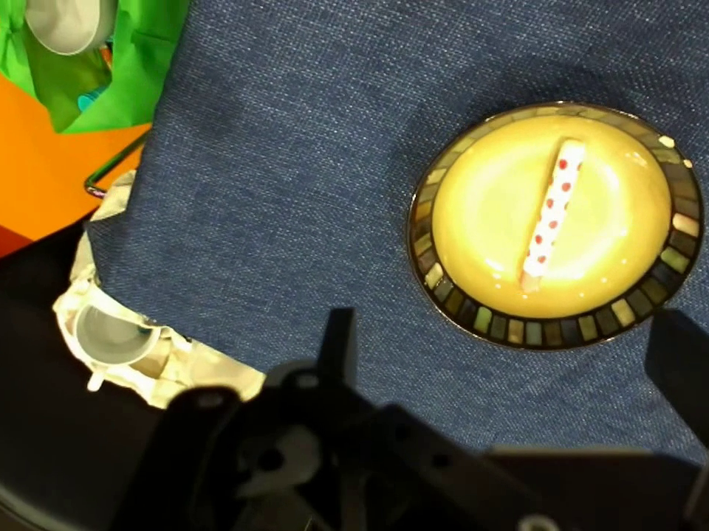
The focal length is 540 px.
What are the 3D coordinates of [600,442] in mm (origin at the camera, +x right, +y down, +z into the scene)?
(248, 180, 528)

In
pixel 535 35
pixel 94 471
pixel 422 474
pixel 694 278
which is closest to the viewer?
pixel 422 474

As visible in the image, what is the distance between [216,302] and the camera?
1.726 ft

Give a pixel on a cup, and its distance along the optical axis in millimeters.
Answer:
(117, 335), 687 millimeters

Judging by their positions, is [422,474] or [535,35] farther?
[535,35]

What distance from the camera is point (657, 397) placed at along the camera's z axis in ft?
1.579

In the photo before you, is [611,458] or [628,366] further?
[628,366]

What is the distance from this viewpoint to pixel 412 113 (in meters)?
0.392

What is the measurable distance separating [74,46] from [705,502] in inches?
40.86

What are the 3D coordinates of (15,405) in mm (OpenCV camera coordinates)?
(-385, 160, 654)

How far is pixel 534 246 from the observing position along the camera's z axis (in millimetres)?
407

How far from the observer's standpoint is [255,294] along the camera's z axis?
1.679ft

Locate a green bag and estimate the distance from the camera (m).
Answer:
[136,81], 0.873 m

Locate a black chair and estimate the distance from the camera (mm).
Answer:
[10, 428], 648 mm

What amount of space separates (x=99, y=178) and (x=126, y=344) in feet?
2.582

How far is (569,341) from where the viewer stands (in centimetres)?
40.2

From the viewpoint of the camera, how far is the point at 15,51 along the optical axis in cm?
89.8

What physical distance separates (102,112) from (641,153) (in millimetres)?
844

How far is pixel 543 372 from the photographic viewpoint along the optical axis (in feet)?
1.621

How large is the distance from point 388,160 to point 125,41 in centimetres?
61.2
